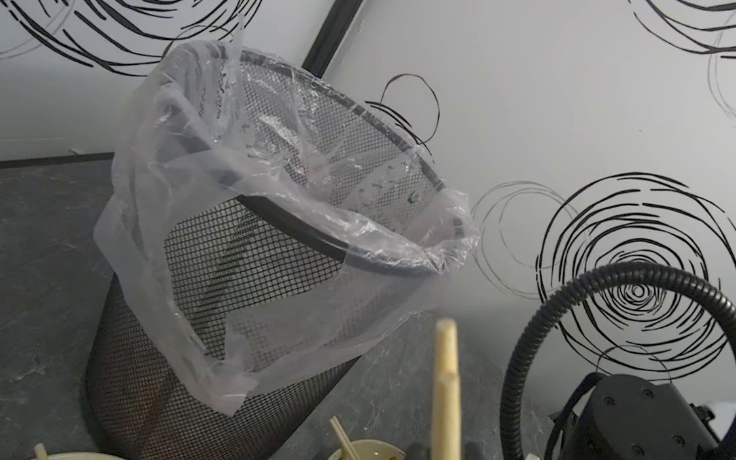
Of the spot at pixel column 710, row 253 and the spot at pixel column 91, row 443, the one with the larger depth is the spot at pixel column 710, row 253.
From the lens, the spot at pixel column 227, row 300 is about 27.1 cm away.
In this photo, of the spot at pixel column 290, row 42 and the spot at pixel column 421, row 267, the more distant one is the spot at pixel column 290, row 42.
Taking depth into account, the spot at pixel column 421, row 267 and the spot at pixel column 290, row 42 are 61.9 cm apart.
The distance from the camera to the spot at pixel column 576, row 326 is 71.0 cm.
